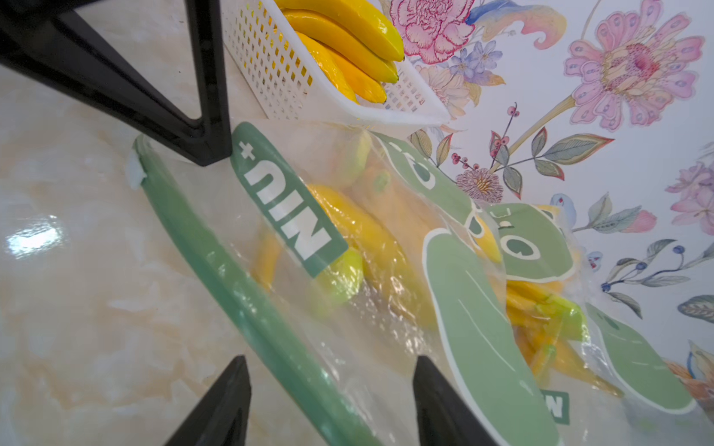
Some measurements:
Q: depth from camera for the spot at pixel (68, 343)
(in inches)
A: 5.4 in.
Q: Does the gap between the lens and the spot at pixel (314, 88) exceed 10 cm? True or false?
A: True.
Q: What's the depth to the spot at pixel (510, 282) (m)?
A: 0.346 m.
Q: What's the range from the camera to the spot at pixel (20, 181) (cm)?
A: 15.4 cm.
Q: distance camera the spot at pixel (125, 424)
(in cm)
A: 13.6 cm.
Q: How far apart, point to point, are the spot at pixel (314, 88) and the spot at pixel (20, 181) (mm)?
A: 208 mm.
